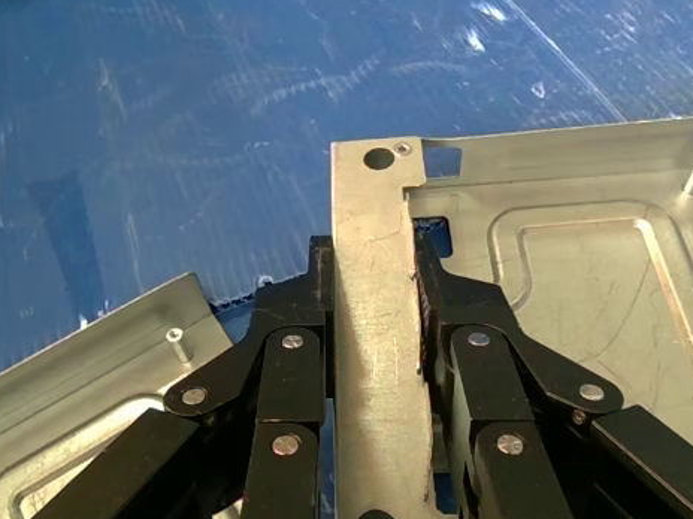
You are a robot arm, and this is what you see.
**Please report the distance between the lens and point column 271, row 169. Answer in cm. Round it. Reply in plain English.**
The distance from the camera to point column 271, row 169 comes out to 21 cm.

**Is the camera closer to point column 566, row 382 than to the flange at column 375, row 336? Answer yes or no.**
yes

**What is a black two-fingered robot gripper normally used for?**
Grasping and moving objects

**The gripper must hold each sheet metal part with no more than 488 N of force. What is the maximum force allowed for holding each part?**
The maximum allowed holding force is 488 N.

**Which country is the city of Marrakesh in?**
Morocco

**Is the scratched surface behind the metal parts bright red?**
No, the scratched surface behind the metal parts is blue.

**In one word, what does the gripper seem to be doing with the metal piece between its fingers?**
Grasping

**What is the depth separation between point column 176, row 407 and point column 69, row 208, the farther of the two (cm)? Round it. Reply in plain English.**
The depth of point column 69, row 208 minus the depth of point column 176, row 407 comes out to 11 cm.

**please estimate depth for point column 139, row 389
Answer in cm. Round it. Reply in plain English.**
The z-distance from the camera to point column 139, row 389 is 17 cm.

